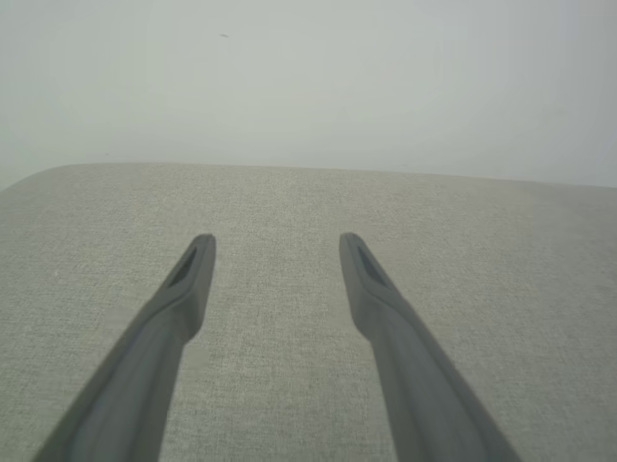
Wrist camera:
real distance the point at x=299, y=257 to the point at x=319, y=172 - 212 mm
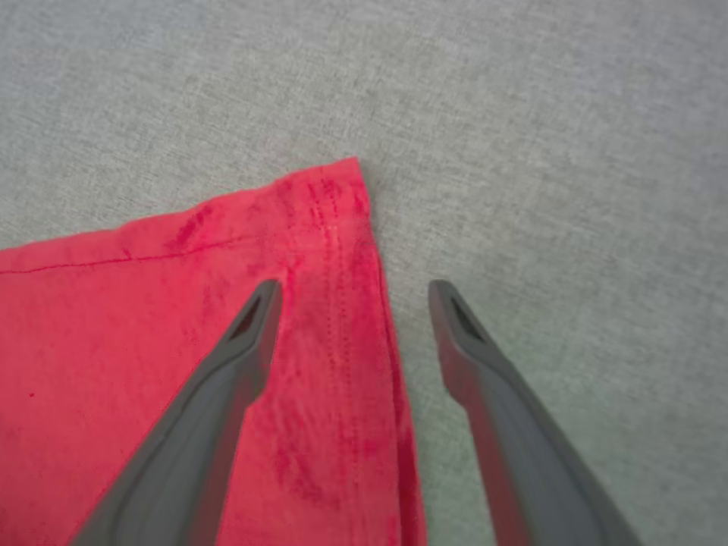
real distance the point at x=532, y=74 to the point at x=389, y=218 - 69 mm
